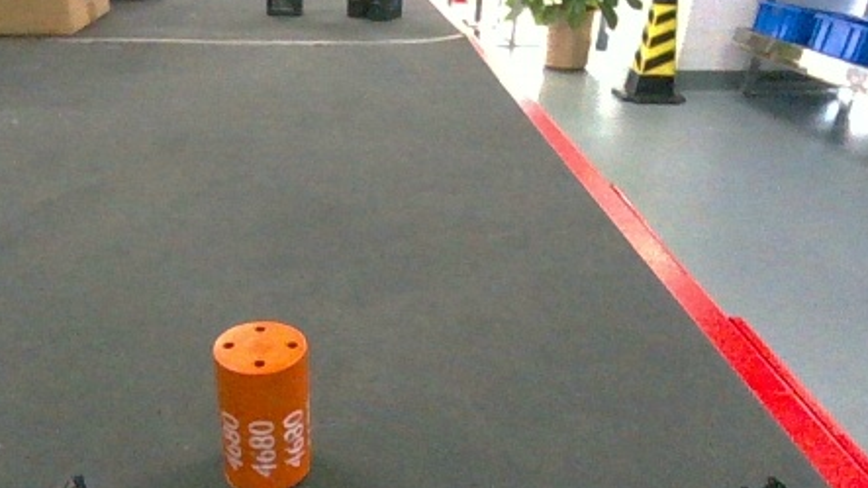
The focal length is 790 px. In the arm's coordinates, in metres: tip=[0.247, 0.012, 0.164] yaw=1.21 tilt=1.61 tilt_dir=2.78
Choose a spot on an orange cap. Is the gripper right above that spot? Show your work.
Orange cap: at (263, 408)
Going straight down, the gripper lands: below the picture
Error right in the picture ≈ -0.048 m
Error up in the picture ≈ 0.221 m
Picture right, in the arm's axes = (cos(yaw), sin(yaw)) = (cos(1.21), sin(1.21)) = (0.353, 0.936)
Picture up, in the arm's axes = (-sin(yaw), cos(yaw)) = (-0.936, 0.353)
Move = error right · picture right + error up · picture up = -0.048 · (0.353, 0.936) + 0.221 · (-0.936, 0.353) = (-0.224, 0.033) m
Target = tip + move = (0.247, 0.012) + (-0.224, 0.033) = (0.023, 0.045) m
Length of the move = √((-0.224)² + 0.033²) = 0.226 m
Lined up (within 0.02 m)? 0.226 ≥ 0.02, so no
